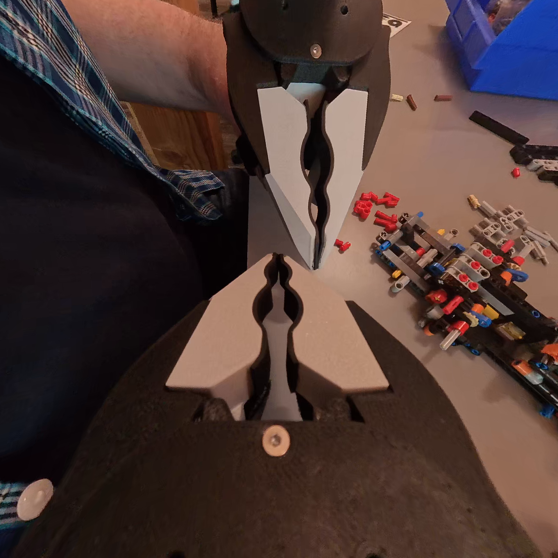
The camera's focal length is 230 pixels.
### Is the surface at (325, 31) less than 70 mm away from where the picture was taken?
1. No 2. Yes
1. No

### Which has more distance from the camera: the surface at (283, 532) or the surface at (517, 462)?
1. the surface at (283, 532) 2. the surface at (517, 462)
2. the surface at (517, 462)

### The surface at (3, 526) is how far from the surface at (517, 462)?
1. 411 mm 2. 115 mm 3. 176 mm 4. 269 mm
4. 269 mm

